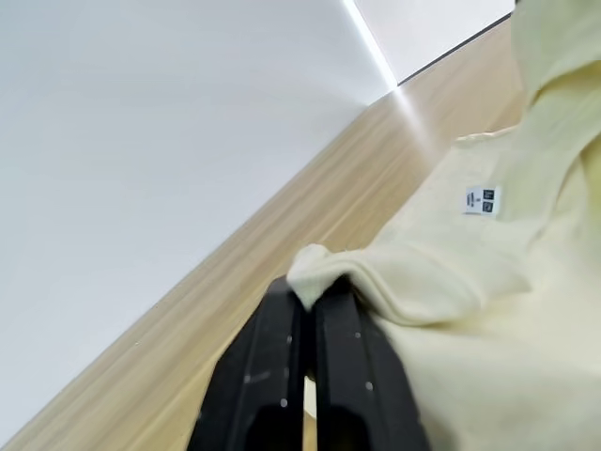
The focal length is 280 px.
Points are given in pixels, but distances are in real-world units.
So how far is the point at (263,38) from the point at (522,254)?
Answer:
around 27.9 inches
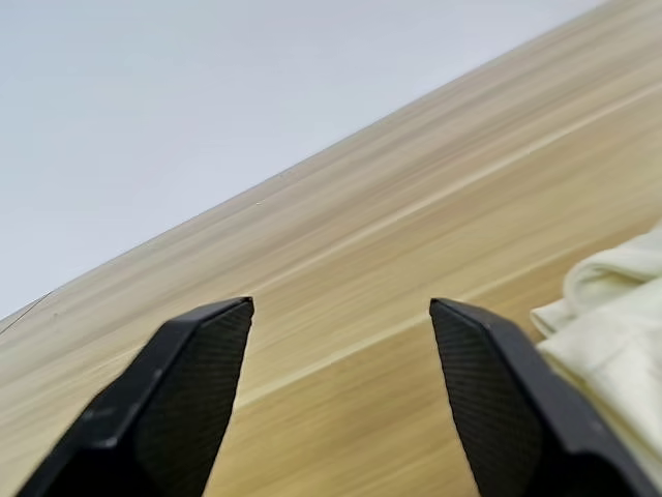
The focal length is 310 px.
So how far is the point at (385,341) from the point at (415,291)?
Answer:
around 1.5 inches
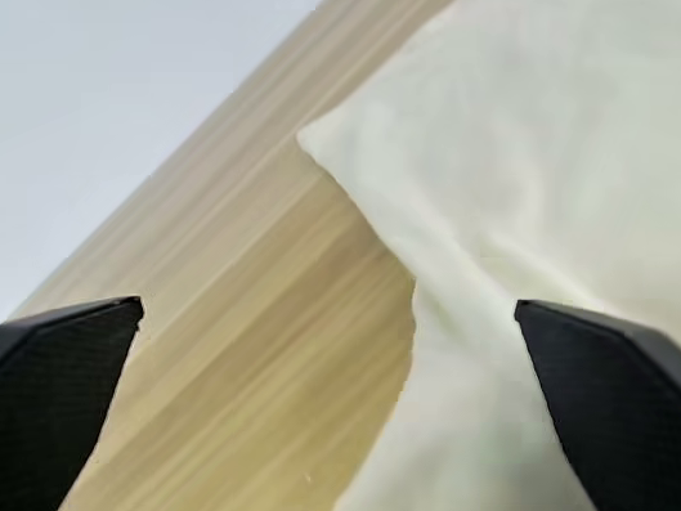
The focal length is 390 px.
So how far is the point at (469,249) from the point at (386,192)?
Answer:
around 2.4 inches
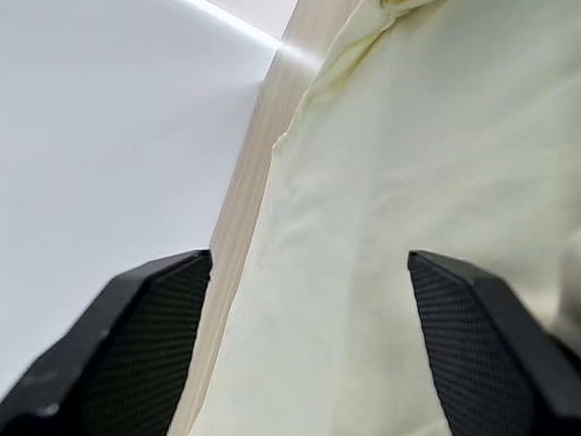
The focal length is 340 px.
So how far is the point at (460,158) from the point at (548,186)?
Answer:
around 1.8 inches
